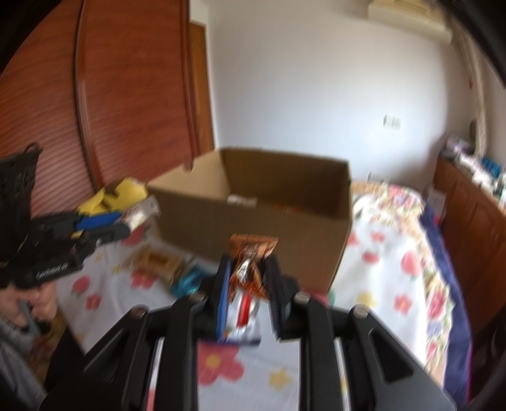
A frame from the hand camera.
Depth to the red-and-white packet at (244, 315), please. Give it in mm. approximately 196 millimeters
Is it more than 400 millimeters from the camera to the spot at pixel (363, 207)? yes
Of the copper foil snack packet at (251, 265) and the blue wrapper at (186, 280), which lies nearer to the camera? the copper foil snack packet
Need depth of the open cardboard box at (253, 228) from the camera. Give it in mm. approximately 223 millimeters
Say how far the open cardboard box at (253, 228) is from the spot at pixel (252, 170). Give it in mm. approximately 252 millimeters
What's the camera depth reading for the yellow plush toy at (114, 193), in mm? approximately 634 millimeters
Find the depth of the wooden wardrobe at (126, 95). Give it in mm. approximately 666 millimeters
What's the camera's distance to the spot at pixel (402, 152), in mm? approximately 1380 millimeters
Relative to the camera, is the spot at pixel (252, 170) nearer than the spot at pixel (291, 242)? no
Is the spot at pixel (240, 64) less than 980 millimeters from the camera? no
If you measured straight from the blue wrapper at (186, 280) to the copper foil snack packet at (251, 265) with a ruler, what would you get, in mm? approximately 178 millimeters
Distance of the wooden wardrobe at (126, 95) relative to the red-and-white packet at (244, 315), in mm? approximately 993 millimeters
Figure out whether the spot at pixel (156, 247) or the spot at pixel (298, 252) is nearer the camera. the spot at pixel (298, 252)
